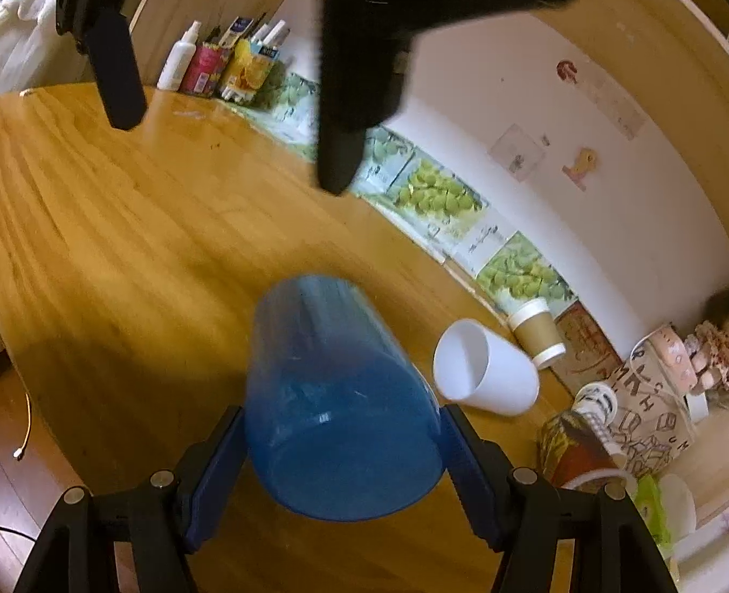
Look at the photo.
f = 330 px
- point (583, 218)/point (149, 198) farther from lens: point (583, 218)
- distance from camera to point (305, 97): 54.9 centimetres
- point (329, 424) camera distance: 8.0 centimetres
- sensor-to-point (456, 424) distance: 9.5 centimetres
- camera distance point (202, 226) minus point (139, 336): 8.9 centimetres
